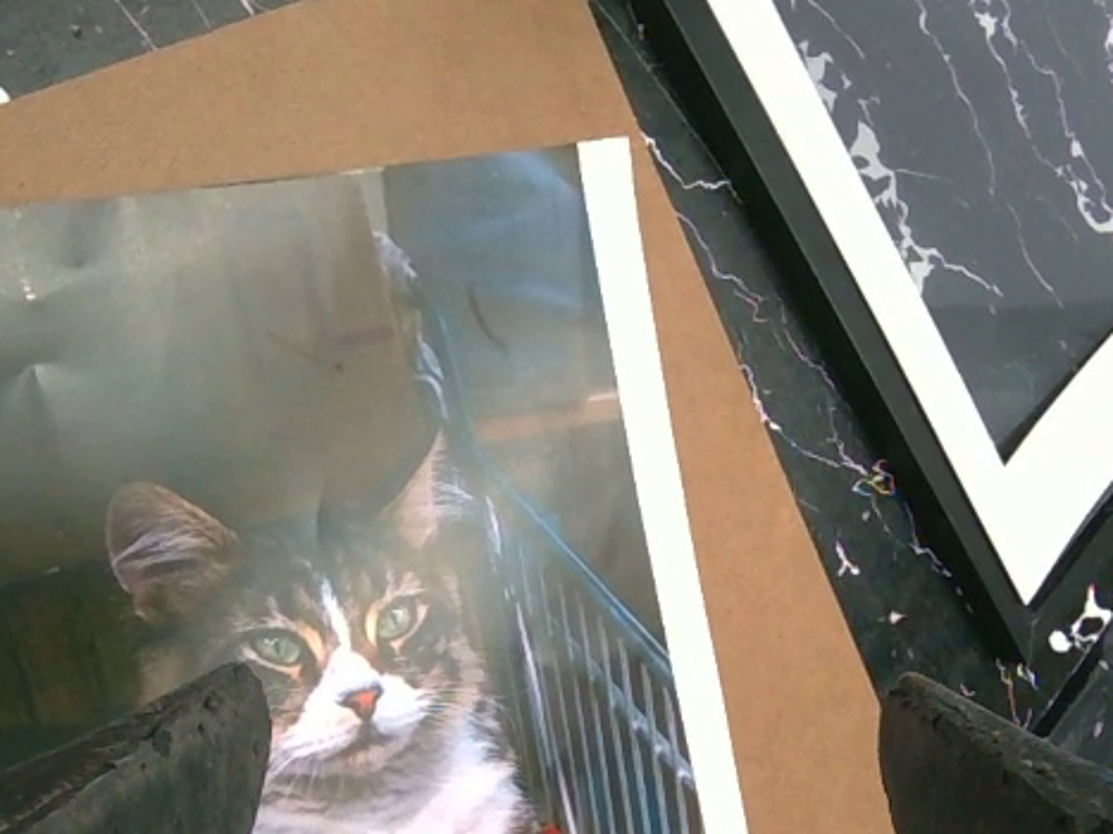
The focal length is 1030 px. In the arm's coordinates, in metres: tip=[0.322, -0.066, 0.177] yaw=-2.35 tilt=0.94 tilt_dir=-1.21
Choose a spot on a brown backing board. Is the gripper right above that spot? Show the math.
Brown backing board: pixel (406, 70)
Spot straight below the gripper: (295, 598)
Error right in the picture ≈ 0.032 m
Error up in the picture ≈ 0.150 m
Picture right, in the arm's axes = (cos(yaw), sin(yaw)) = (cos(-2.35), sin(-2.35)) = (-0.703, -0.711)
Picture up, in the arm's axes = (-sin(yaw), cos(yaw)) = (0.711, -0.703)
Move = error right × picture right + error up × picture up = 0.032 × (-0.703, -0.711) + 0.150 × (0.711, -0.703) = (0.084, -0.128) m
New position = tip + move = (0.322, -0.066) + (0.084, -0.128) = (0.406, -0.194) m
Length of the move = √(0.084² + (-0.128)²) = 0.153 m
Lined up (within 0.02 m)? 0.153 ≥ 0.02, so no
